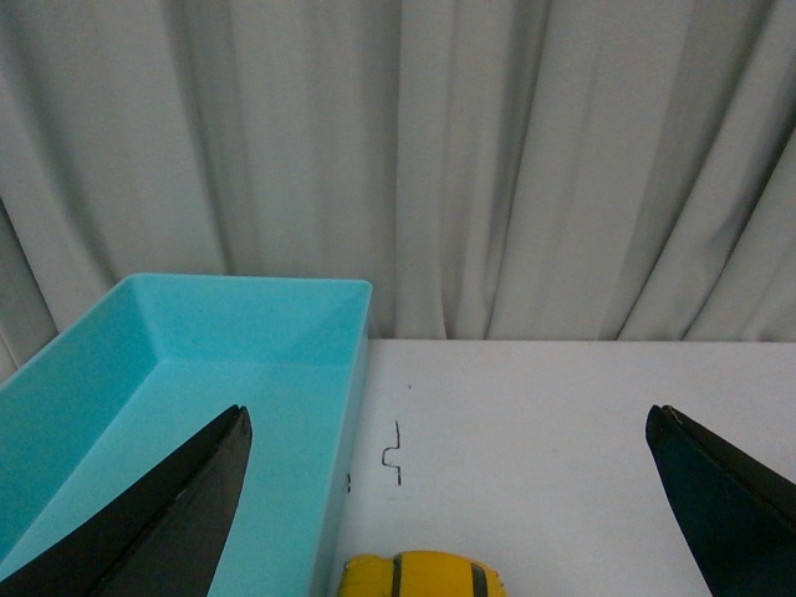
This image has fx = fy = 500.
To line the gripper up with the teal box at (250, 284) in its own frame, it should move 15.1 centimetres left and 15.3 centimetres down.
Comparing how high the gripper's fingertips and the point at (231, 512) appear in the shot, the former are higher.
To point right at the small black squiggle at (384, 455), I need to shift 2.0 centimetres left and 25.9 centimetres down.
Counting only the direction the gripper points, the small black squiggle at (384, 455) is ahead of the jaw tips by 23.1 centimetres.
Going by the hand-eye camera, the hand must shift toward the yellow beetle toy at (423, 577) down.
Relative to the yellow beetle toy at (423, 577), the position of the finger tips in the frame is higher.
